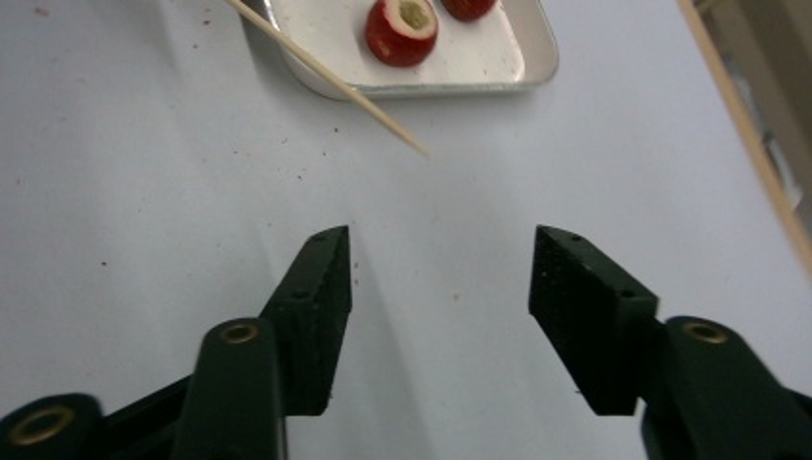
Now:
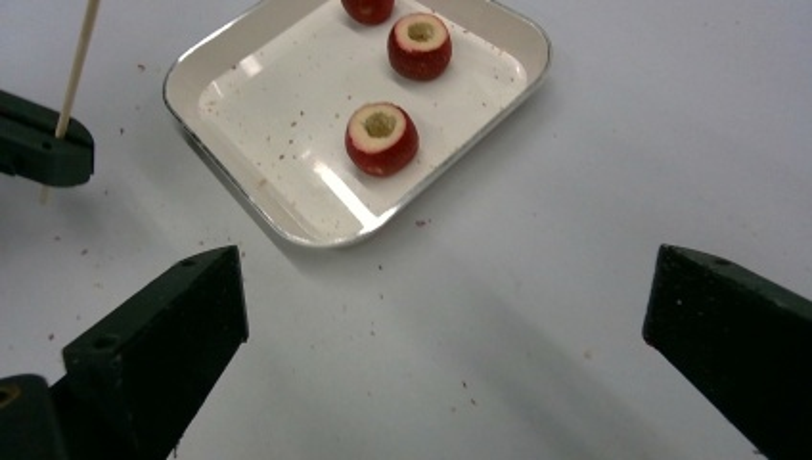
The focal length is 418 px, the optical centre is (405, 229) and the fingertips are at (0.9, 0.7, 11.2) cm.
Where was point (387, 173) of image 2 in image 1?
[388, 60]
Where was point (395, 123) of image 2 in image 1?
[425, 24]
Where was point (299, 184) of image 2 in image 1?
[303, 6]
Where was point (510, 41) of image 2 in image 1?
[527, 42]
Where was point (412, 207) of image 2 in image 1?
[390, 103]
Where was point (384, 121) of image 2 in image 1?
[415, 16]
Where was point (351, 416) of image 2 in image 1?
[241, 233]
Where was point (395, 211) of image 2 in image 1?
[374, 94]
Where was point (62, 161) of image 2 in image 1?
out of view
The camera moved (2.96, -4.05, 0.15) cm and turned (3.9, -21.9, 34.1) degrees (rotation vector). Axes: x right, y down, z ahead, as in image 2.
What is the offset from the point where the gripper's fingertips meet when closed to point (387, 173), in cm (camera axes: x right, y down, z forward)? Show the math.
In image 1: (388, 60)
Lens distortion: small
With the camera's turn undone = (388, 60) rotated by (-3.9, 21.9, -34.1) degrees = (456, 81)
Disparity in y = 81 − 173 = -92 px
Pixels from centre = 81 − 229 = -148 px
Depth = (focal length × move down − pixels from centre × move ahead) / disparity = (418 × (-4.05) − (-148) × 0.15) / (-92) = (-1692.9 − (-22.2)) / (-92) = -1670.7 / (-92) = 18.2 cm
Right of the camera = (x − centre x) × depth / focal length = (387 − 405) × 18.2 / 418 = -0.8 cm
Down from the camera = (y − centre y) × depth / focal length = (173 − 229) × 18.2 / 418 = -2.4 cm
Offset = (right, down, depth) − fingertips = (-0.8, -2.4, 18.2) − (0.9, 0.7, 11.2) = (-1.7, -3.1, 7.0) cm
Would the fingertips close on that exact spot? no
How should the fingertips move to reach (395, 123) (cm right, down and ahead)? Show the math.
In image 1: (425, 24)
Lens distortion: small
With the camera's turn undone = (425, 24) rotated by (-3.9, 21.9, -34.1) degrees = (466, 28)
Disparity in y = 28 − 123 = -95 px
Pixels from centre = 28 − 229 = -201 px
Depth = (focal length × move down − pixels from centre × move ahead) / disparity = (418 × (-4.05) − (-201) × 0.15) / (-95) = (-1692.9 − (-30.15)) / (-95) = -1662.75 / (-95) = 17.5 cm
Right of the camera = (x − centre x) × depth / focal length = (395 − 405) × 17.5 / 418 = -0.4 cm
Down from the camera = (y − centre y) × depth / focal length = (123 − 229) × 17.5 / 418 = -4.4 cm
Offset = (right, down, depth) − fingertips = (-0.4, -4.4, 17.5) − (0.9, 0.7, 11.2) = (-1.3, -5.1, 6.3) cm
Would the fingertips close on that exact spot? no
